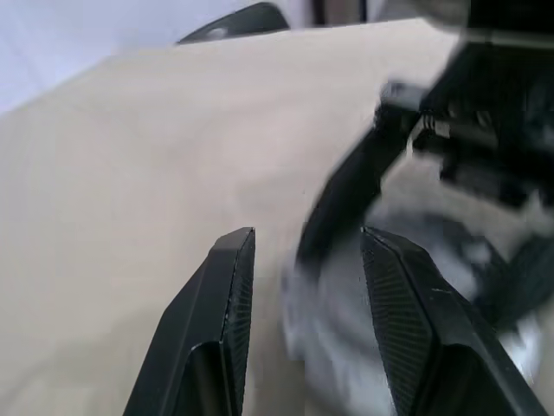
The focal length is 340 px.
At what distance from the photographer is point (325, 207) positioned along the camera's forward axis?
14.7cm

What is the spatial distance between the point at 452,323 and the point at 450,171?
0.094 metres

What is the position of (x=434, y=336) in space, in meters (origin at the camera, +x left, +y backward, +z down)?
(-0.027, -0.059, 0.022)

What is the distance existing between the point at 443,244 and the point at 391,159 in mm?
47

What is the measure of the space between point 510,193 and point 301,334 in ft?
0.319

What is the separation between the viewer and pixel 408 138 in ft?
0.485

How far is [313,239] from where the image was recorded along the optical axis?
143 mm

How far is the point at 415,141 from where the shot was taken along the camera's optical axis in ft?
0.481

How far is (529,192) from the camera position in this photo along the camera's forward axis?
0.383 ft

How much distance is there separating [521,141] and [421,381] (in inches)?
3.52

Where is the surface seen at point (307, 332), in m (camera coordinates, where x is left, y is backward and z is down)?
(-0.013, -0.139, 0.050)

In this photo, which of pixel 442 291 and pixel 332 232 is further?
pixel 332 232

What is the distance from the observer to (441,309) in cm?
6.3

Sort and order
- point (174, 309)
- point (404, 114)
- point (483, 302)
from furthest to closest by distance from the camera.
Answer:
point (404, 114) > point (483, 302) > point (174, 309)

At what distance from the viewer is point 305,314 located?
0.454 ft

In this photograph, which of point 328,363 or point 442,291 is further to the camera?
point 328,363

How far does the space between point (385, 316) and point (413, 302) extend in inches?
0.67

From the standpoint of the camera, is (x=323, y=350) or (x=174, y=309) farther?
(x=323, y=350)

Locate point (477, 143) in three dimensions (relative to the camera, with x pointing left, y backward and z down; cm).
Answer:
(-7.4, -12.4, -2.5)

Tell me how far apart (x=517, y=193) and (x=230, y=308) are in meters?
0.112

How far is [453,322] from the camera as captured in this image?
0.061 m

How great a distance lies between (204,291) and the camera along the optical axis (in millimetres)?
70

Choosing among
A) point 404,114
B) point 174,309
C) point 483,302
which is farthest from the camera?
point 404,114
